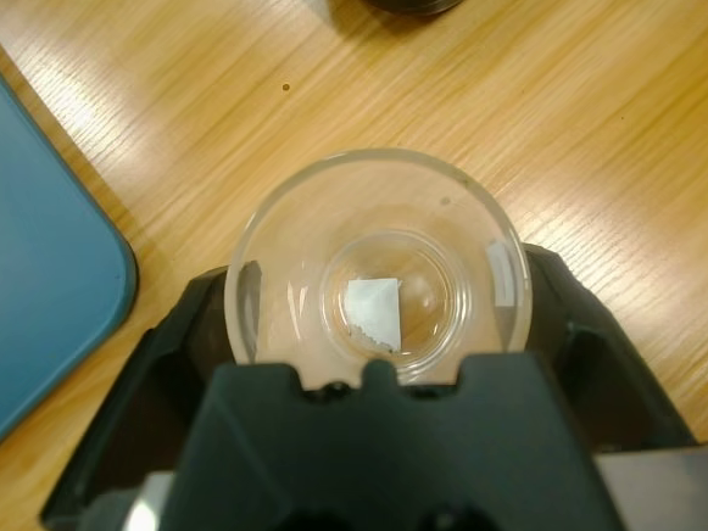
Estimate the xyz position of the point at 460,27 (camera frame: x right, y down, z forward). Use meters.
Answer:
(0.051, -0.114, 0.176)

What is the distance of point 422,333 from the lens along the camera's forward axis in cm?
16.3

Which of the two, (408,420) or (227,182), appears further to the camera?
(227,182)

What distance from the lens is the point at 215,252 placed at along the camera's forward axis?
182 millimetres

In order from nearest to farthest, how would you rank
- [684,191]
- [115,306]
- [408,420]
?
[408,420] < [684,191] < [115,306]

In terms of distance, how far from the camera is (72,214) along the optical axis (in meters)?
0.194

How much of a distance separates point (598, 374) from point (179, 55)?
8.99 inches

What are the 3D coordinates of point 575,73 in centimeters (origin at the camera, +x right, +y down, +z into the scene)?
(10.2, -8.9, 16.5)

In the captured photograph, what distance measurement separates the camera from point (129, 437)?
0.069 m

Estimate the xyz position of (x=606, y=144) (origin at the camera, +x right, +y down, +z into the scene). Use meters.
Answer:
(0.114, -0.055, 0.160)

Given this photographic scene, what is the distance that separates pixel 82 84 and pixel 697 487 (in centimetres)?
27.7

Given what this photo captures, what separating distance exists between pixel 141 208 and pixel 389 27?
15.2 centimetres

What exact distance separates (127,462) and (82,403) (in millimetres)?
153

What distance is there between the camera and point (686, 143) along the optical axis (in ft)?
0.506

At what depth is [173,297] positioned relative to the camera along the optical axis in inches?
7.19

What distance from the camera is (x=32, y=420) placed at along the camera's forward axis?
187 millimetres

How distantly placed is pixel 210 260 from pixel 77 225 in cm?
7.3

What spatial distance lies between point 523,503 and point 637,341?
0.152 meters

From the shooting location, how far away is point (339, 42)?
0.603ft

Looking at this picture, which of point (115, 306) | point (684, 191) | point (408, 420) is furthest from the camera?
point (115, 306)

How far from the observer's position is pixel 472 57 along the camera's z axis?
0.173 meters

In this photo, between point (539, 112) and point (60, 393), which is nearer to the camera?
point (539, 112)

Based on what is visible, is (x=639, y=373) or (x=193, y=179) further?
(x=193, y=179)
